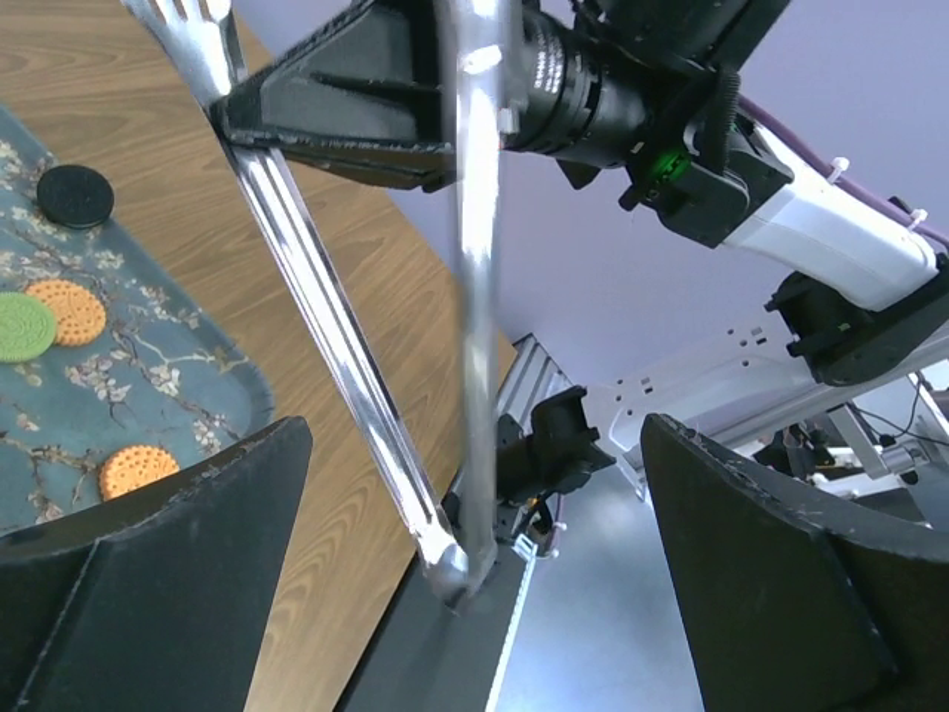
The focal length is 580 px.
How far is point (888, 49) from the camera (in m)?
0.619
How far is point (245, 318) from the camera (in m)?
0.512
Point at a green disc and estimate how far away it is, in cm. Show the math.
Location: (27, 322)
Edges: (28, 295), (28, 359)
Span in the image = 359 - 295 = 64 px
Actual span ≈ 4.1 cm
Distance from the camera = focal length * actual span / span in the image = 580 * 4.1 / 64 = 37.2 cm
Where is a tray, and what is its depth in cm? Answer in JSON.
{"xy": [163, 381], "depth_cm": 41.9}
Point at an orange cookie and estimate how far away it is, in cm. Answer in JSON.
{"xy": [137, 466], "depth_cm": 36.5}
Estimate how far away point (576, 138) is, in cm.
26.7
